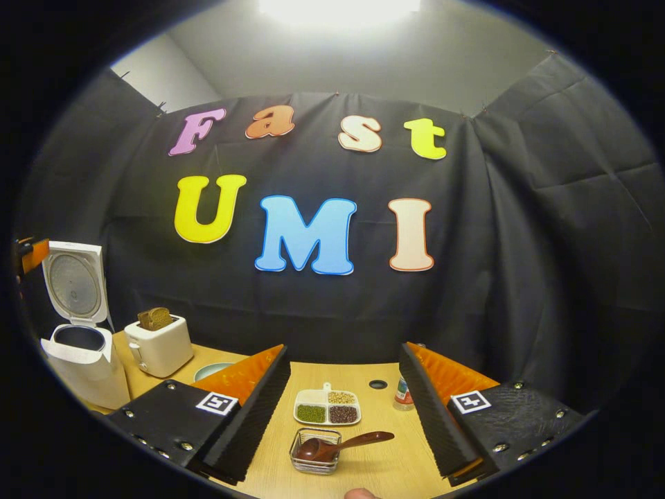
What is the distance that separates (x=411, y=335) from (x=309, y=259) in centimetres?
50.4

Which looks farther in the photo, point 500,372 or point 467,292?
point 467,292

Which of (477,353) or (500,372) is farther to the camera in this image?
(477,353)

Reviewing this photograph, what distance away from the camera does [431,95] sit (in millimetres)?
1054

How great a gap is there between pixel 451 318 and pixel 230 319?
839 millimetres

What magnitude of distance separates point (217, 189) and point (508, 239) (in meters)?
1.145

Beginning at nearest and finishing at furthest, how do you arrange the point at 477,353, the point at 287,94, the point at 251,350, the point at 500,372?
the point at 500,372 → the point at 477,353 → the point at 251,350 → the point at 287,94

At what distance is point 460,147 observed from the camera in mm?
828

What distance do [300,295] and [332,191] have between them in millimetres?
444

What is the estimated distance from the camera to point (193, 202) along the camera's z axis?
77.7cm

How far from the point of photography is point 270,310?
761mm

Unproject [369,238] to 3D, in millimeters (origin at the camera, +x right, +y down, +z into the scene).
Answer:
(132, -47, 787)

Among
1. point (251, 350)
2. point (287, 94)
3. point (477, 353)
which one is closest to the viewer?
point (477, 353)

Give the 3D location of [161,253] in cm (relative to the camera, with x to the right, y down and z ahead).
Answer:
(-74.7, 1.3, 75.5)

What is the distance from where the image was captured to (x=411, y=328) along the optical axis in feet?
2.473

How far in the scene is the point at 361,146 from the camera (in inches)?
32.67

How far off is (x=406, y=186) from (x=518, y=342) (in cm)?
75.8

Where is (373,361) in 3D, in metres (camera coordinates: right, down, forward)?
(0.152, 0.484, 0.741)

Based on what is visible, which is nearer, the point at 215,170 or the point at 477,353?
the point at 477,353

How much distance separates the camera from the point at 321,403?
0.423 metres

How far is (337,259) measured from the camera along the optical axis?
2.553 ft

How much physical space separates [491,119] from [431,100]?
1.640ft

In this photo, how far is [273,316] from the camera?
2.491 ft
